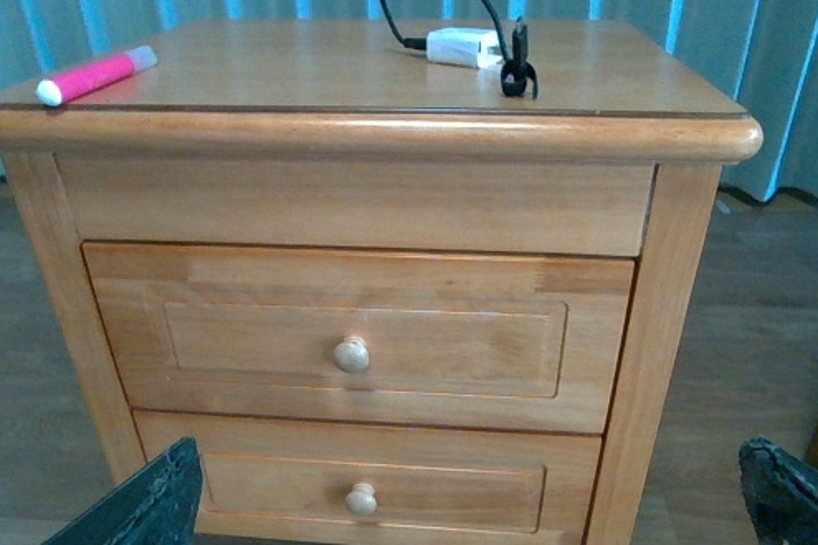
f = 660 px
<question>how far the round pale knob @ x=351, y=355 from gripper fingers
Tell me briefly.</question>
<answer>approx 351 mm</answer>
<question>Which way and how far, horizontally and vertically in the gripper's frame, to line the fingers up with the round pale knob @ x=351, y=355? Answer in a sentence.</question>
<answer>Move the gripper 46 mm to the left and 184 mm down.</answer>
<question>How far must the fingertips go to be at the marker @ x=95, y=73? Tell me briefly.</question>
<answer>It measures 430 mm.</answer>
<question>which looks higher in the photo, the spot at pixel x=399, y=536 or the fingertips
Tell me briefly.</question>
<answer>In the photo, the fingertips appear higher than the spot at pixel x=399, y=536.</answer>
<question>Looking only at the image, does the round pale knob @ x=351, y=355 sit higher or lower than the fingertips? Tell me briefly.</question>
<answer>The round pale knob @ x=351, y=355 is higher in the image.</answer>
